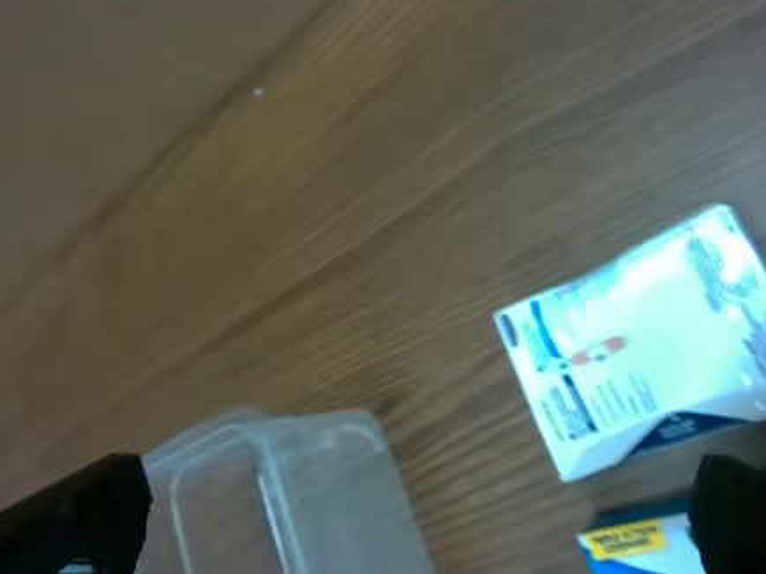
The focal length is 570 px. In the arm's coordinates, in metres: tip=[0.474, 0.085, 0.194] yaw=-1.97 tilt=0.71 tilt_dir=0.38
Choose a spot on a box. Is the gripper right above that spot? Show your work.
Box: at (657, 348)
Going straight down, the gripper lands at: (620, 381)
Offset right in the image: about 0.015 m
Offset up in the image: about 0.014 m
Image right, in the arm's axes = (cos(yaw), sin(yaw)) = (cos(-1.97), sin(-1.97)) = (-0.389, -0.921)
Image up, in the arm's axes = (-sin(yaw), cos(yaw)) = (0.921, -0.389)
Move = offset right * image right + offset up * image up = 0.015 * (-0.389, -0.921) + 0.014 * (0.921, -0.389) = (0.007, -0.019) m
Goal = tip + move = (0.474, 0.085) + (0.007, -0.019) = (0.481, 0.066) m
Length of the move = sqrt(0.007^2 + (-0.019)^2) = 0.02025 m
Lined up (within 0.02 m)? 0.02025 >= 0.02, so no
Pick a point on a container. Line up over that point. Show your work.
Container: at (226, 534)
Going straight down, the gripper lands at: (620, 381)
Offset right in the image: about -0.281 m
Offset up in the image: about -0.132 m
Image right, in the arm's axes = (cos(yaw), sin(yaw)) = (cos(-1.97), sin(-1.97)) = (-0.389, -0.921)
Image up, in the arm's axes = (-sin(yaw), cos(yaw)) = (0.921, -0.389)
Move = offset right * image right + offset up * image up = -0.281 * (-0.389, -0.921) + (-0.132) * (0.921, -0.389) = (-0.012, 0.310) m
Goal = tip + move = (0.474, 0.085) + (-0.012, 0.310) = (0.462, 0.395) m
Length of the move = sqrt((-0.012)^2 + 0.310^2) = 0.310 m
Already lined up (within 0.02 m)? 0.310 >= 0.02, so no
